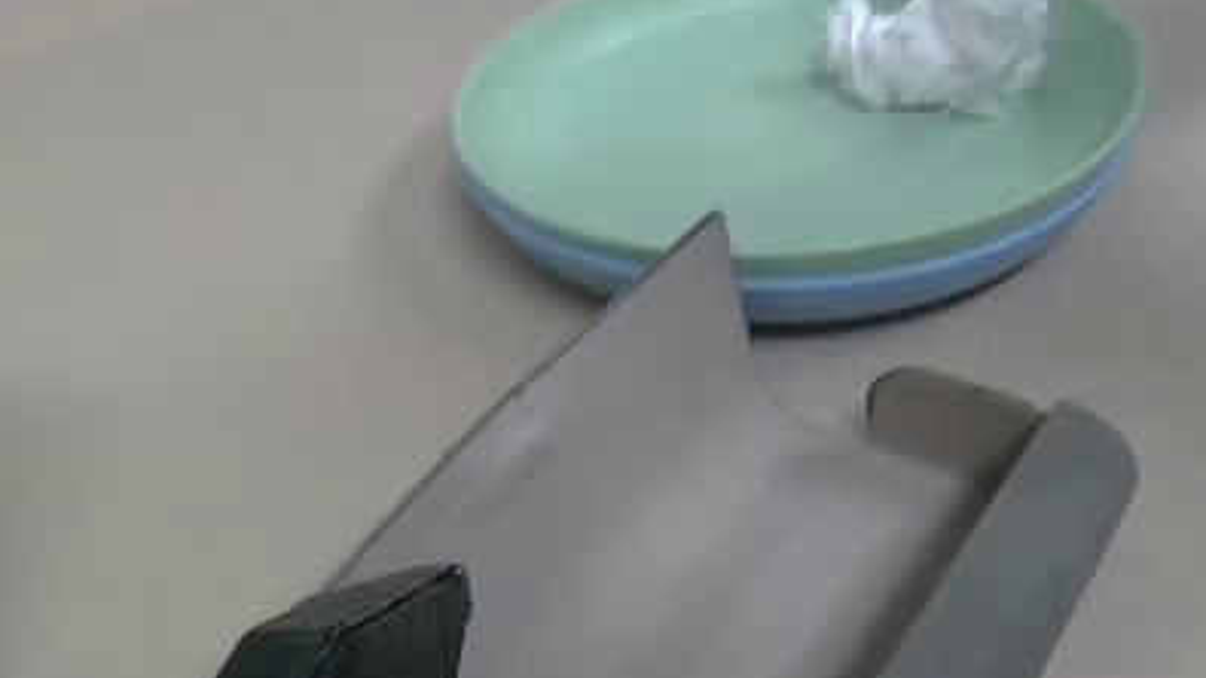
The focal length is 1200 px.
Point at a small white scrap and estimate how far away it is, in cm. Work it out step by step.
Pixel: (960, 44)
Endpoints: (825, 18), (1045, 31)
Apparent span = √((1045 - 825)² + (31 - 18)²) = 220 px
Real span ≈ 6.9 cm
Depth = focal length · real span / apparent span = 1200 · 6.9 / 220 = 37.6 cm
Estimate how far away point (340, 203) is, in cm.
35.3
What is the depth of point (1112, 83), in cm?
33.1
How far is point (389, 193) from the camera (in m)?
0.35
